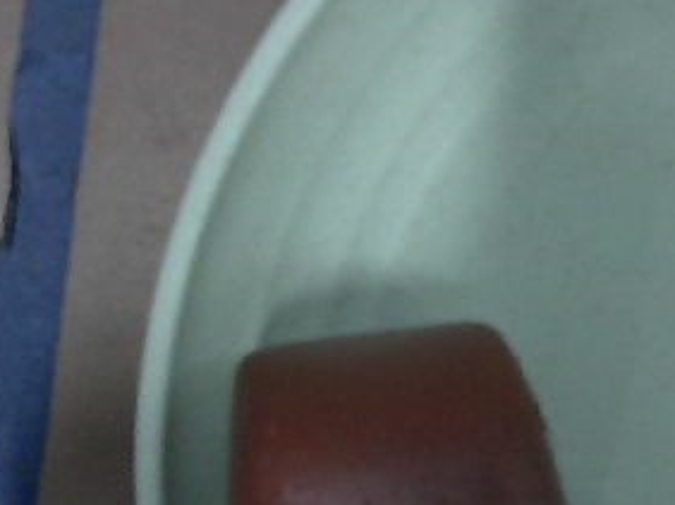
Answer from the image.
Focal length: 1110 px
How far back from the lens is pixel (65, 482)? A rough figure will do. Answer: Around 16 cm.
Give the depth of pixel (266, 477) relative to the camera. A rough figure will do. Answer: It's about 11 cm away.
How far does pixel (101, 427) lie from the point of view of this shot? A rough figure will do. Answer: Estimated at 15 cm.
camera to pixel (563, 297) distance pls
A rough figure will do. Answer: Around 14 cm.
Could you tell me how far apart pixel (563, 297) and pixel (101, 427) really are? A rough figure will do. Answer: My estimate is 7 cm.
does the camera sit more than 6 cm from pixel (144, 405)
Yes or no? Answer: yes
